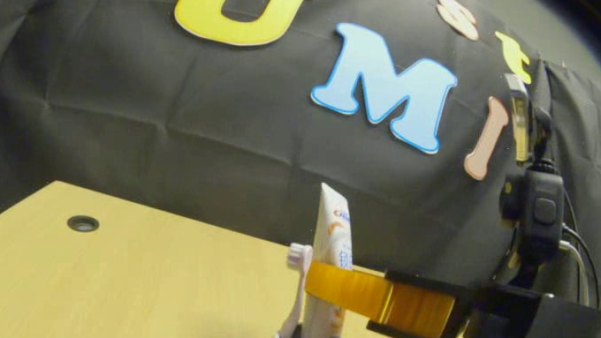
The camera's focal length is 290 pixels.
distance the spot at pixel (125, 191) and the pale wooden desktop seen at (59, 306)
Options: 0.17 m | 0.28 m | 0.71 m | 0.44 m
0.44 m
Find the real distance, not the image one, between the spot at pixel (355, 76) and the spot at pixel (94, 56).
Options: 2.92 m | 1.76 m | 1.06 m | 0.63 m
0.63 m
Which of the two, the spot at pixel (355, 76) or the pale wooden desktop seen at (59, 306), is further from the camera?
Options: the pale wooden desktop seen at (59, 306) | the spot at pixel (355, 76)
the spot at pixel (355, 76)
